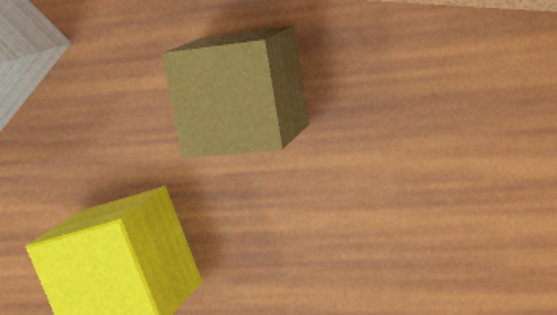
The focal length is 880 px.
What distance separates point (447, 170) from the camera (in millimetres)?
232

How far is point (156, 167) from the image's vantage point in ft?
0.84

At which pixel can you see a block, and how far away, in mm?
(115, 266), 231 mm

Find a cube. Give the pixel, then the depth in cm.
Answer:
(236, 92), 21.3 cm

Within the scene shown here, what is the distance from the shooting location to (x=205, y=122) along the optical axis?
218 mm

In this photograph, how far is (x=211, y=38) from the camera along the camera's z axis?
0.23 metres
